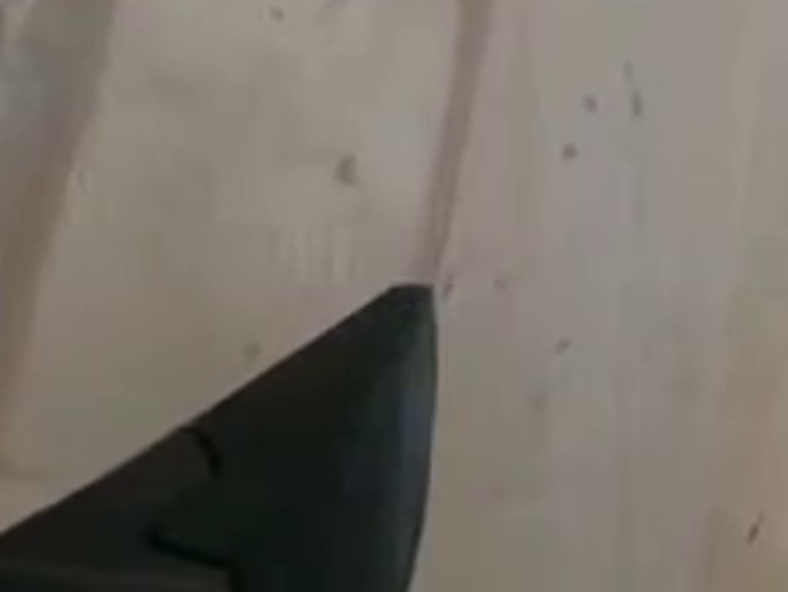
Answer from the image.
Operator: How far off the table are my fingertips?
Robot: 0.048 meters
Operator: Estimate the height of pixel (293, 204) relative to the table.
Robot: 0.000 meters
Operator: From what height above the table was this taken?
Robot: 0.144 meters
